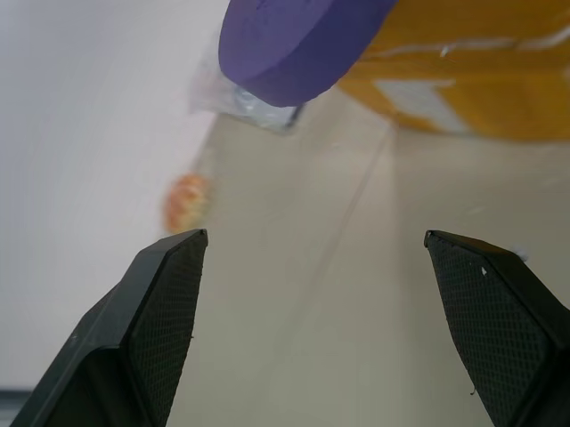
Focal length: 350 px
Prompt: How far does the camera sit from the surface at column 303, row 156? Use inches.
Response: 13.5 inches.

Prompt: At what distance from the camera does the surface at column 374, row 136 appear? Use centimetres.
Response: 28.6 centimetres.

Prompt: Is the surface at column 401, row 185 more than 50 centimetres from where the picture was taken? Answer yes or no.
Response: No.

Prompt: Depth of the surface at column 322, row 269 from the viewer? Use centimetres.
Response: 27.8 centimetres.

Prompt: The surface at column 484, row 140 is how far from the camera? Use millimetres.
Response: 217 millimetres.

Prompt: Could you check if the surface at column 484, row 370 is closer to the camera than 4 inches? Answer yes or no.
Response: Yes.

